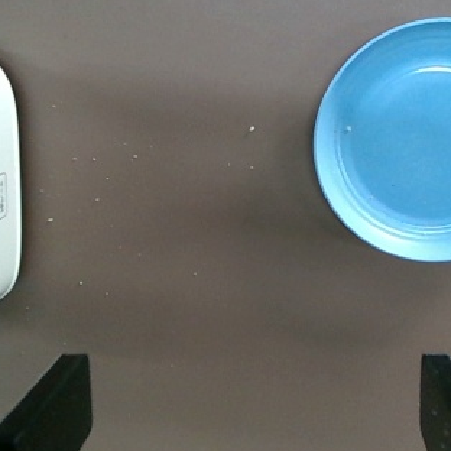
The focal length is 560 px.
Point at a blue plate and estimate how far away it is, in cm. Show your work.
Location: (440, 133)
Edge pixels: (440, 19), (440, 260)
Size in pixels = 260 - 19 = 241 px
True size ≈ 19.6 cm
Distance from the camera = focal length * true size / size in pixels = 560 * 19.6 / 241 = 45.5 cm
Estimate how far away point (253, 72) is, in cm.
46.0
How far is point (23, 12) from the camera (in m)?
0.453
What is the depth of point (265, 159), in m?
0.477
